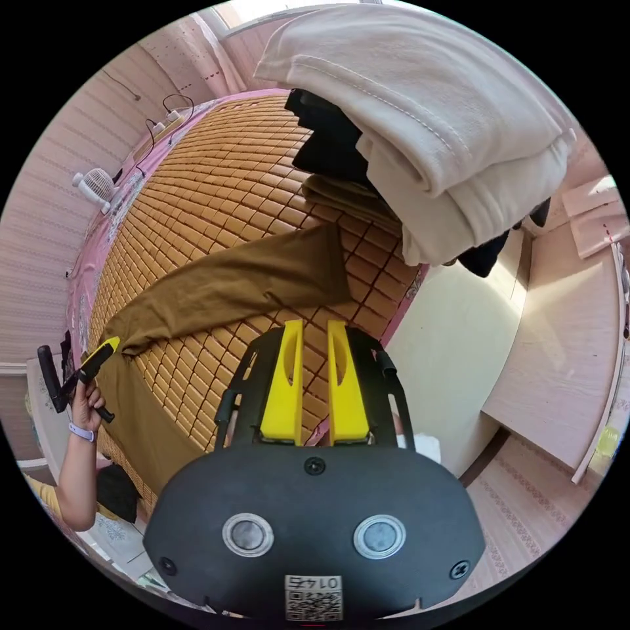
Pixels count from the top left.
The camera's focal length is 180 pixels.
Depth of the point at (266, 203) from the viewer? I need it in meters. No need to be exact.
The depth is 0.24 m.
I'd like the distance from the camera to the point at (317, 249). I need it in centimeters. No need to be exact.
Approximately 22 cm.
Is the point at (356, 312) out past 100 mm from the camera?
Yes.
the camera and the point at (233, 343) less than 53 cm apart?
Yes.
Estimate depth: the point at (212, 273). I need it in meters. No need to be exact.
I'd say 0.24 m.
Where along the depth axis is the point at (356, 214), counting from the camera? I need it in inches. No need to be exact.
It's roughly 8 in from the lens.
